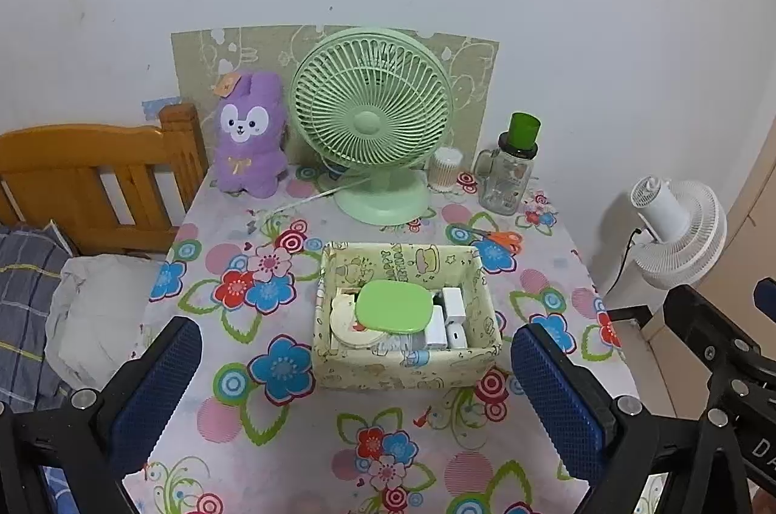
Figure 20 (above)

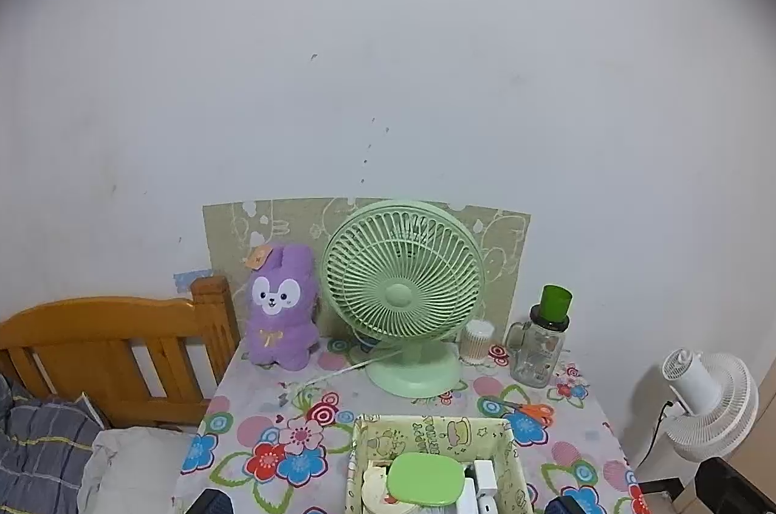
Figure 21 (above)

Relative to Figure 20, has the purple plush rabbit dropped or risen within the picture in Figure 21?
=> Dropped.
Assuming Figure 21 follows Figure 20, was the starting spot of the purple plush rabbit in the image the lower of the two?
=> No.
